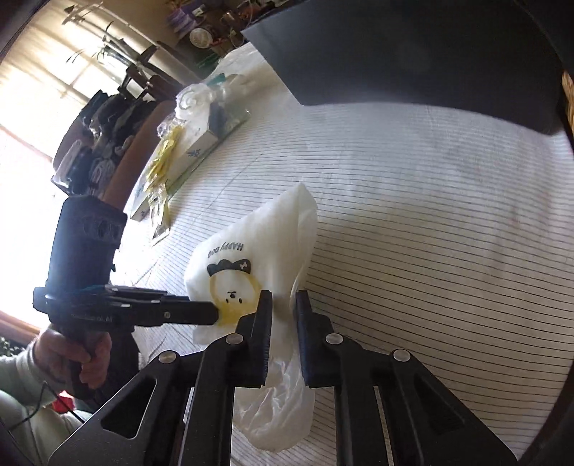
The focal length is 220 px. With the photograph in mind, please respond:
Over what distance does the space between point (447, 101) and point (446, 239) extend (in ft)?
0.393

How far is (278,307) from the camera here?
120 mm

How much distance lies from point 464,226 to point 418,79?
0.390 feet

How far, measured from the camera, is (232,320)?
0.137 metres

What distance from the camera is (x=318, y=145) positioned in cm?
18.3

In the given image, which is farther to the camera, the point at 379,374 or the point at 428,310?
the point at 428,310

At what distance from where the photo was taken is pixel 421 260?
0.107 m

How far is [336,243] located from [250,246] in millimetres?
55

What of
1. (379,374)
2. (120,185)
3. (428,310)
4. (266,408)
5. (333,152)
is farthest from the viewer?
(120,185)

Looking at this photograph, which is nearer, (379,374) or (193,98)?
(379,374)

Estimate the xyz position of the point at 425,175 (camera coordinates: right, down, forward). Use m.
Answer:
(0.094, -0.041, 0.120)

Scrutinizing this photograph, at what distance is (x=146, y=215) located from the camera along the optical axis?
1.203 ft

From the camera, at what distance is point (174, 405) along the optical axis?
0.050 m

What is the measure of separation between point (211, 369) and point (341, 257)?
101mm

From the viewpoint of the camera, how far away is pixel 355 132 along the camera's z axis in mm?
165

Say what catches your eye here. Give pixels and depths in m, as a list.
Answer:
- bag [273, 237]: 0.125 m
- tissue box [201, 147]: 0.289 m

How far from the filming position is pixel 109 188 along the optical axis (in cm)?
82.3

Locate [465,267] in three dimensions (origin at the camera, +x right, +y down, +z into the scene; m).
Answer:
(0.100, 0.016, 0.090)
